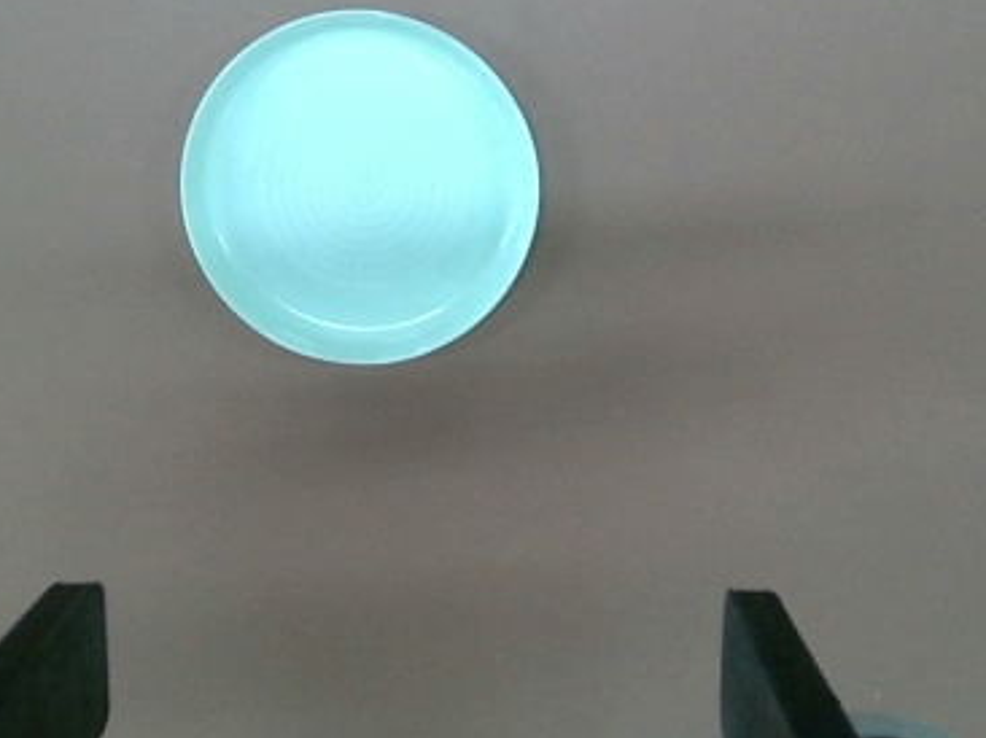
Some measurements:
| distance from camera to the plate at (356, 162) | 55.4 cm. |
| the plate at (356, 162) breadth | 18.6 cm. |
